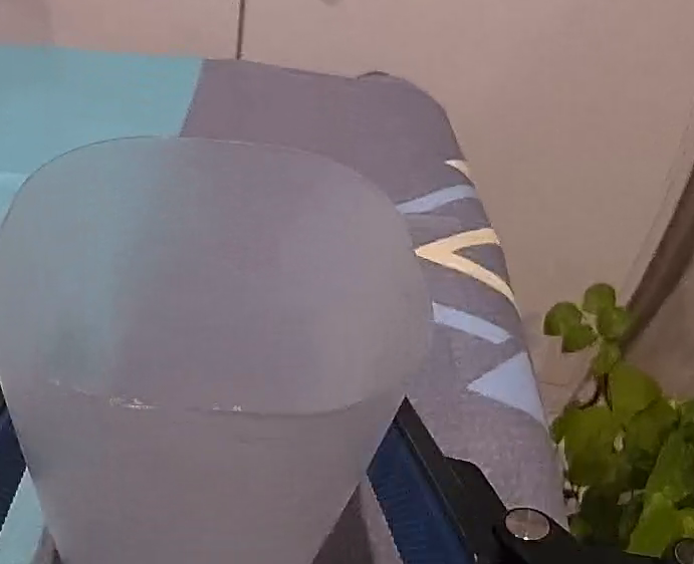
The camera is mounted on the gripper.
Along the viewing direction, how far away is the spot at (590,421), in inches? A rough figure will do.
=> 18 in
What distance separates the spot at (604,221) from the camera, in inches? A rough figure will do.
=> 27 in
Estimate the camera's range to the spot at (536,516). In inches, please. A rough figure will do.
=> 3 in
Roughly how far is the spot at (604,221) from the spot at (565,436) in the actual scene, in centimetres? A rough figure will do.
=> 32 cm
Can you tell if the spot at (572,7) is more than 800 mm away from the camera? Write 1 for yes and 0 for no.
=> 0
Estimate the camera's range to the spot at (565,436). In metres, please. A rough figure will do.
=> 0.47 m
